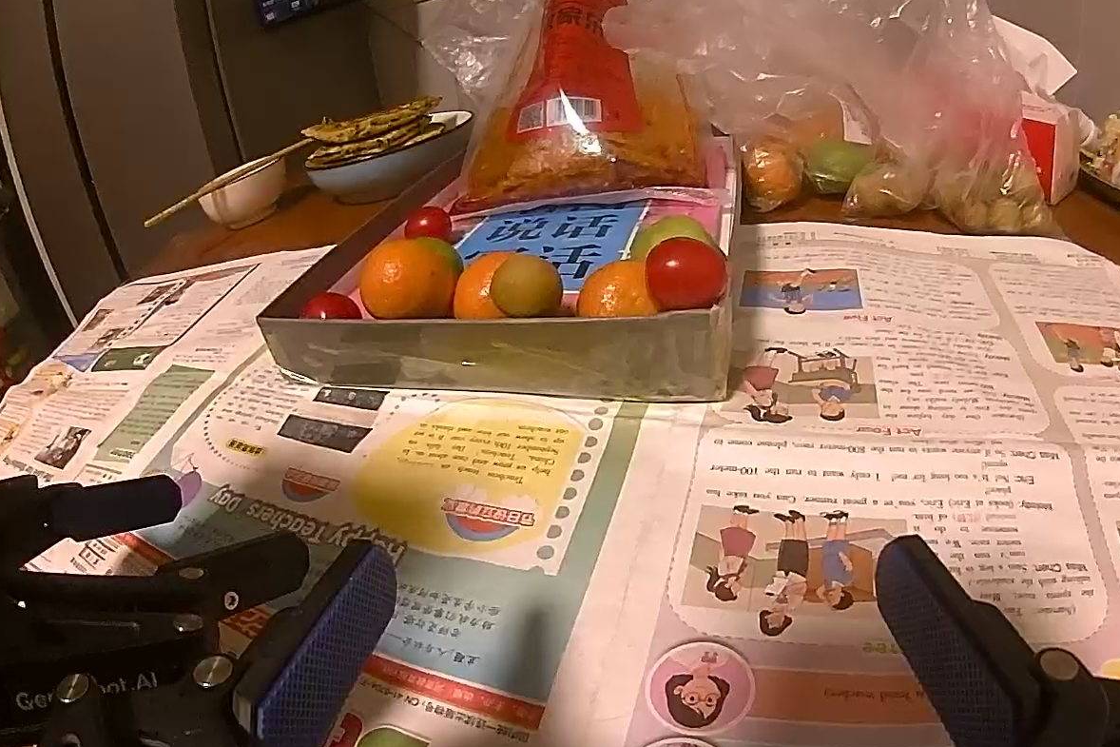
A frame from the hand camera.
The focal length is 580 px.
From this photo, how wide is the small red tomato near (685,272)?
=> 1.1 inches.
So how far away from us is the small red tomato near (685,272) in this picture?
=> 7.7 inches.
